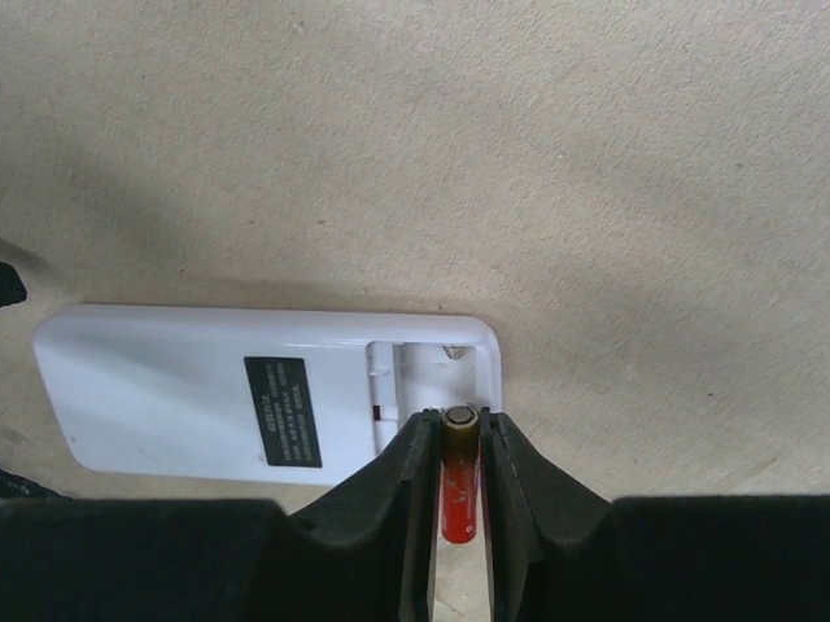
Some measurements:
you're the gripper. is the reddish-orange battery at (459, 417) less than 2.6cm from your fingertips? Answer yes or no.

Yes

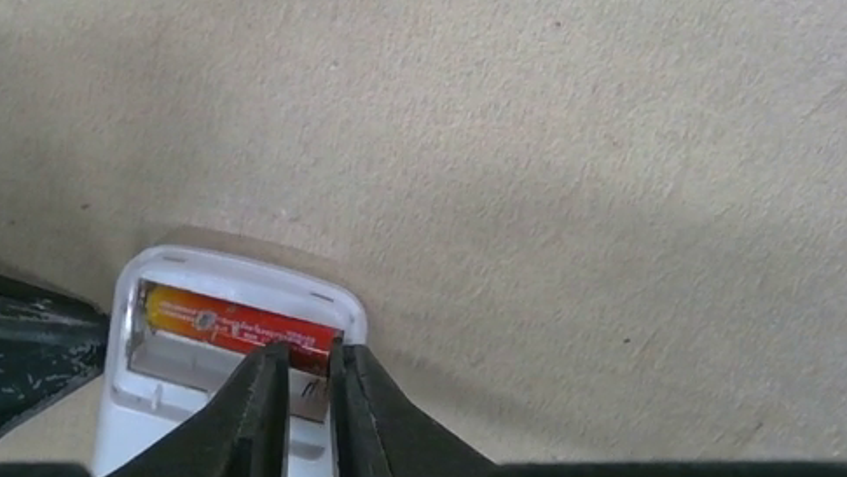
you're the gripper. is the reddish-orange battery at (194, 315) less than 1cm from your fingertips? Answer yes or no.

No

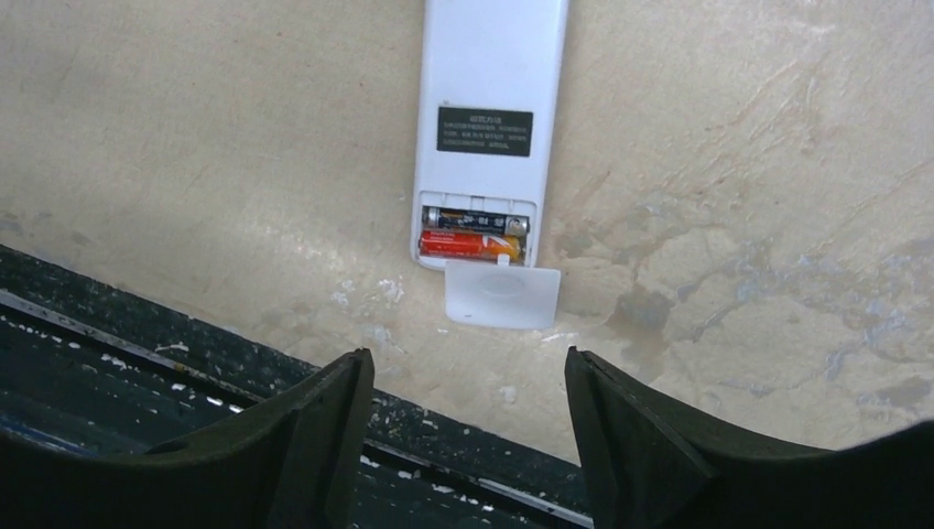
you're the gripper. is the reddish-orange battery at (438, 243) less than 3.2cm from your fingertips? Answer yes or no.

No

